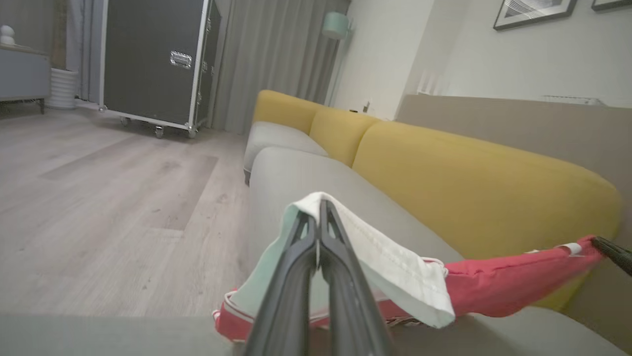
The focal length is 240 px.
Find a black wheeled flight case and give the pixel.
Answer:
(152, 65)

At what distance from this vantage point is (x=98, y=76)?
8.544 ft

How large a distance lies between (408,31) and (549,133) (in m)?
1.360

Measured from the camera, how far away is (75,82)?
2124mm

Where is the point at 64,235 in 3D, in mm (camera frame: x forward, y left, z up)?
(780, 854, -162)

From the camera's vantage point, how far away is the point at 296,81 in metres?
3.282

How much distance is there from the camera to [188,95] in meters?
2.039

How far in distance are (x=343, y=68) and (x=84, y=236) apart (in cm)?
293.2

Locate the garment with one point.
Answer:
[494, 292]

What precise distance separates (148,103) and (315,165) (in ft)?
5.726

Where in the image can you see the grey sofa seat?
(296, 178)

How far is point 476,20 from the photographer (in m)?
1.529

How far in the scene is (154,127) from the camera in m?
2.355

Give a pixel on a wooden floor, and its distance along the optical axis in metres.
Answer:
(98, 198), 1.032 metres

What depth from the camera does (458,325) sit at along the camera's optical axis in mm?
367

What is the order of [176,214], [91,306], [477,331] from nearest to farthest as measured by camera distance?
[477,331], [91,306], [176,214]

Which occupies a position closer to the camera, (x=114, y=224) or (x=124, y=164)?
(x=114, y=224)

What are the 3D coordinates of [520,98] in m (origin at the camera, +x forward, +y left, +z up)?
(1.204, -1.055, 0.463)

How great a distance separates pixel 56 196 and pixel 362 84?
235.8 cm

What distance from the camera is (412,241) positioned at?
64.2 cm
